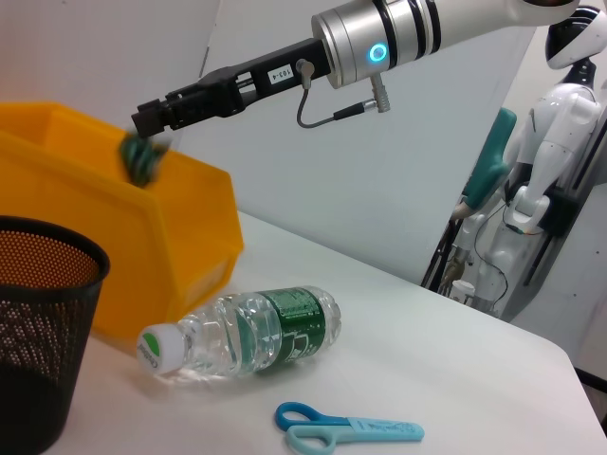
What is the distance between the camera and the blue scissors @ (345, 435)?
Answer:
I'd say 0.407 metres.
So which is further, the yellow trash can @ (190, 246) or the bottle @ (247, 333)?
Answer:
The yellow trash can is deeper.
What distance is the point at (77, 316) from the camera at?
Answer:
About 0.287 metres from the camera.
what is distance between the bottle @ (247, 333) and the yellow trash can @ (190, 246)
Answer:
0.136 metres
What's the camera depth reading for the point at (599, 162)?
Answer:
1.789 metres from the camera.
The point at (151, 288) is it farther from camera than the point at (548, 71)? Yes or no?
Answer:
no
